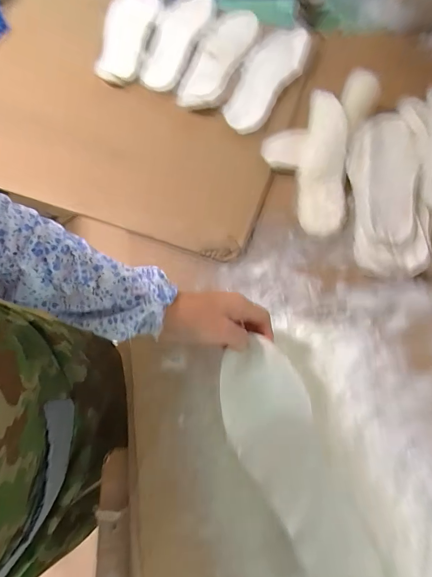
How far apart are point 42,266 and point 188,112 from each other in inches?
16.12

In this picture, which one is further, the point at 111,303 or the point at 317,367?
the point at 317,367

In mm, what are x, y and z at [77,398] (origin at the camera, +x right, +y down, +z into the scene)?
(-171, 135, 432)

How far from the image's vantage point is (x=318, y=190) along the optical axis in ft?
1.736

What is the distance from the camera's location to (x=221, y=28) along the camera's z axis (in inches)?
25.09

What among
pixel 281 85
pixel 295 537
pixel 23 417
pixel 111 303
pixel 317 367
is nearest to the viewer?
pixel 23 417

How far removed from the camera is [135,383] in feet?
1.349

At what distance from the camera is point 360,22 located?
0.659 meters

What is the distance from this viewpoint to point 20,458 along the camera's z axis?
10.43 inches

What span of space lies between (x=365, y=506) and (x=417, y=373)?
154 millimetres

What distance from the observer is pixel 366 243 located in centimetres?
47.2

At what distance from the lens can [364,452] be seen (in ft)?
1.267

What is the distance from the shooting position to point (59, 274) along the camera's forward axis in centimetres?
30.5

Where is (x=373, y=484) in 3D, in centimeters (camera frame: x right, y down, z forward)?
(16.7, 20.7, 37.4)

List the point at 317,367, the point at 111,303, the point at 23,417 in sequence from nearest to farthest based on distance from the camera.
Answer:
the point at 23,417 → the point at 111,303 → the point at 317,367

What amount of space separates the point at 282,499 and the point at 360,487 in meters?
0.087

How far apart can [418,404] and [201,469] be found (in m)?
0.254

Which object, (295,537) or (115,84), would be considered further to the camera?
(115,84)

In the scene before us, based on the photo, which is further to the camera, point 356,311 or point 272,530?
point 356,311

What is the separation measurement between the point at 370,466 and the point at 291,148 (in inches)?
17.70

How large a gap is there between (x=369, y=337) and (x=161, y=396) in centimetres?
26.2

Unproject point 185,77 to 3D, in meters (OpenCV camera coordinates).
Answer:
(-0.054, -0.376, 0.588)

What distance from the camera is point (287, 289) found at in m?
0.489
